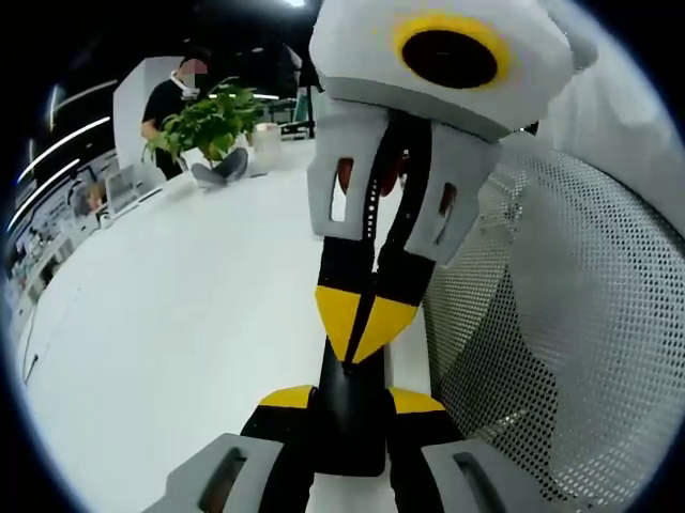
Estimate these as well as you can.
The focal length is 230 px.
measured distance the white table at x=182, y=310 to the black remote control at x=351, y=428: 19.0 cm
point-to-point distance point x=252, y=319–the potted plant at x=209, y=123: 57.9 cm
distance from camera to point x=188, y=246: 26.2 cm
the white table at x=182, y=310 depth from viewpoint: 17.2 cm
Euclidean distance point x=279, y=254 to point x=276, y=108: 657.7 cm
the potted plant at x=209, y=123 distance from lens: 39.9 cm
